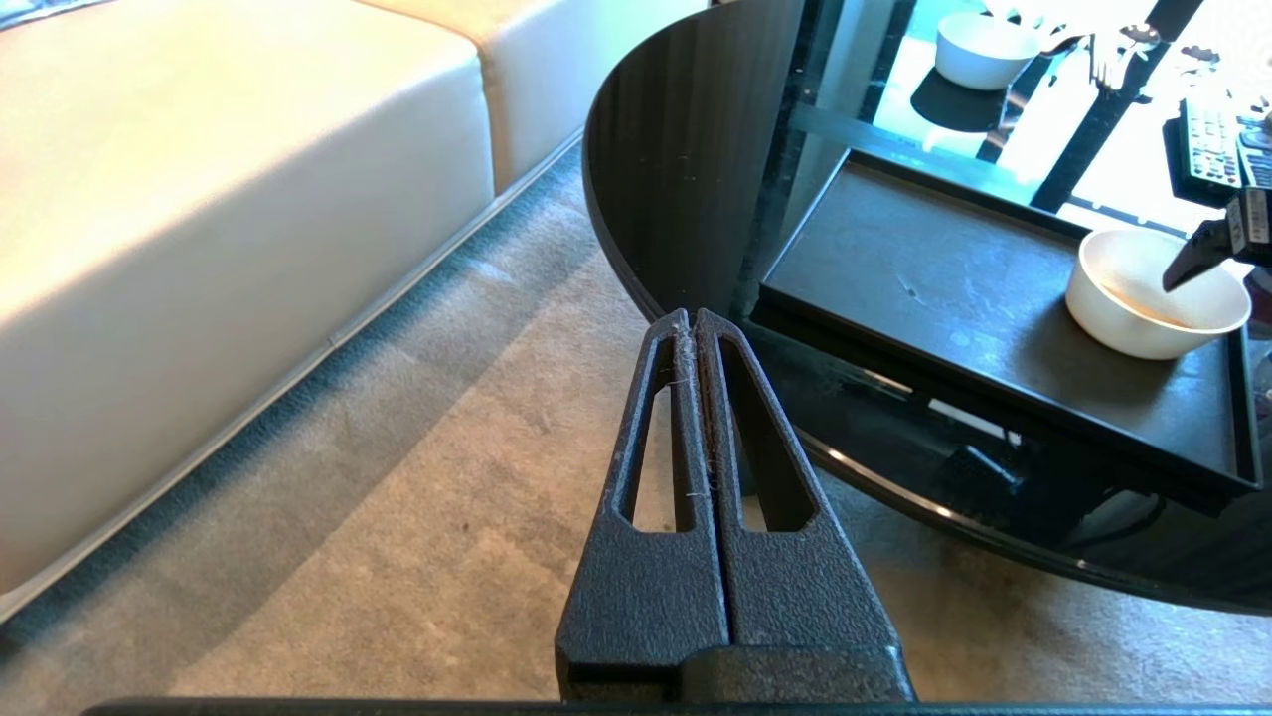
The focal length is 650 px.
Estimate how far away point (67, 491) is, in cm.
63.6
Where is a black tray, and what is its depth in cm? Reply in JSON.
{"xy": [934, 304], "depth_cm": 53.2}
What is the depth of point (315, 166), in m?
0.73
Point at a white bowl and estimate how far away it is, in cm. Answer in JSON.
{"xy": [987, 48], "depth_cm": 83.3}
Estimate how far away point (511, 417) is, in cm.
98.9
